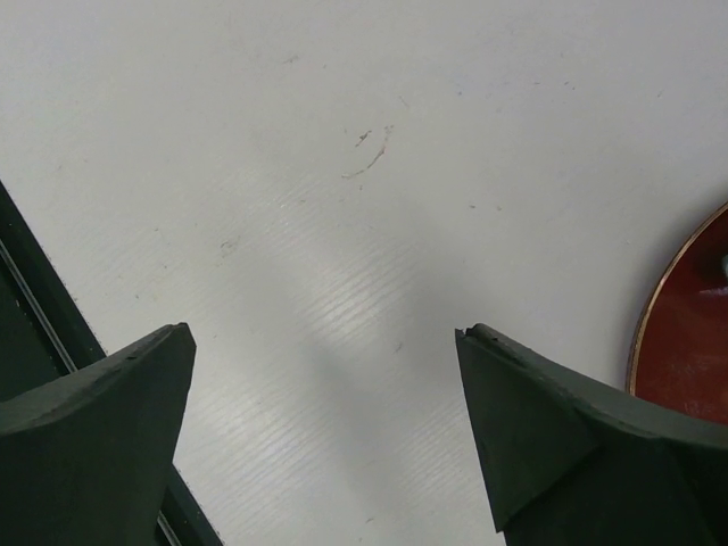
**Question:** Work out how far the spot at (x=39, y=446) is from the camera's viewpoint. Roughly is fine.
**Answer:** 7 centimeters

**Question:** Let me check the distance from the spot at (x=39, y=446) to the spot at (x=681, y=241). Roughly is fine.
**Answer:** 35 centimeters

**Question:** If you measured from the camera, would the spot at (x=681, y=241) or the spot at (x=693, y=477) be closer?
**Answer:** the spot at (x=693, y=477)

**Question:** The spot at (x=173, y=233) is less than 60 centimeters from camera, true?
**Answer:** yep

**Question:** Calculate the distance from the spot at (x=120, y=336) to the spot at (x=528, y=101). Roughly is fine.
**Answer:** 32 centimeters

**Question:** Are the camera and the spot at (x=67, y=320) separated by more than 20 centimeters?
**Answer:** yep

